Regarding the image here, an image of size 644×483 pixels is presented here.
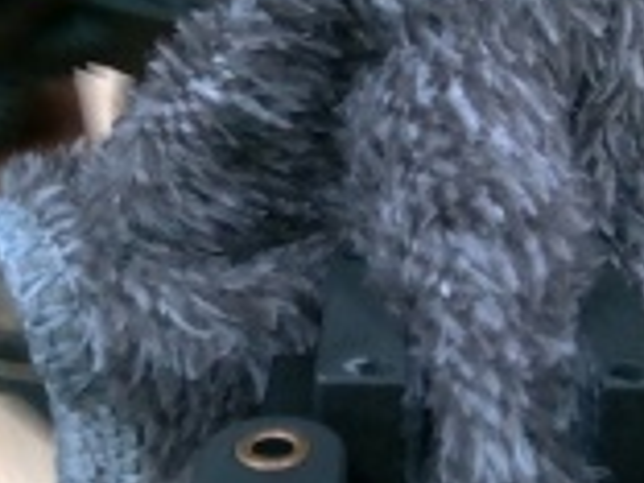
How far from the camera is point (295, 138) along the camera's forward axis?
99mm

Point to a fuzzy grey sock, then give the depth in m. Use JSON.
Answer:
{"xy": [472, 220], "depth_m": 0.083}

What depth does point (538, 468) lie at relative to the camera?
0.247 ft

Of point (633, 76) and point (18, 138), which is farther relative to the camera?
point (18, 138)

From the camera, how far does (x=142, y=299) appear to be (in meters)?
0.10

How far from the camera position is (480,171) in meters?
0.08

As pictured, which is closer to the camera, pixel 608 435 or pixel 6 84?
pixel 608 435

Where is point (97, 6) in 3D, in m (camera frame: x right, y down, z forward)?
(-0.047, -0.049, 0.191)

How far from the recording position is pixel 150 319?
0.10m

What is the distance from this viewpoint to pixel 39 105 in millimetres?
199

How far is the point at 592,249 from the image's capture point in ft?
0.29

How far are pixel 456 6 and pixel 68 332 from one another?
53 mm

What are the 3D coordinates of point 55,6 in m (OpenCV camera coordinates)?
(-0.055, -0.049, 0.188)

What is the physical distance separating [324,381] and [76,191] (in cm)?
5.2

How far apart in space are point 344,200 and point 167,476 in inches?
1.40

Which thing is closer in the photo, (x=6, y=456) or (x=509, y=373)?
(x=509, y=373)

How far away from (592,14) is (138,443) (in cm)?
6.6

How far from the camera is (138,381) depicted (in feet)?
0.31
